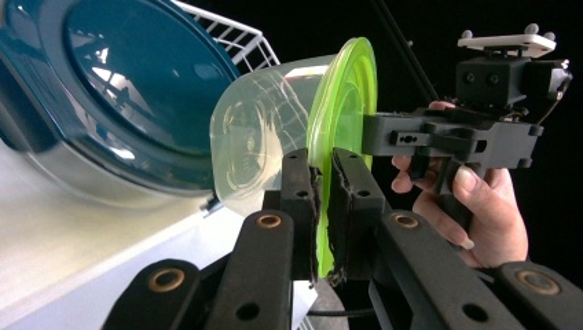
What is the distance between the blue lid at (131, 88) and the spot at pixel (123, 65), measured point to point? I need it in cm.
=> Approx. 1.5 centimetres.
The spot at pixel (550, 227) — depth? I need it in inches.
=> Approx. 39.3 inches.
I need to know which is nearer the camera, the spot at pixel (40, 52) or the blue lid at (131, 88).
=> The spot at pixel (40, 52).
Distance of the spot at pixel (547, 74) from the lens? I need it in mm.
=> Approx. 197 millimetres.
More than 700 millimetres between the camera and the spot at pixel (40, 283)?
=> No.
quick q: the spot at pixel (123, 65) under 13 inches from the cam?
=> Yes.
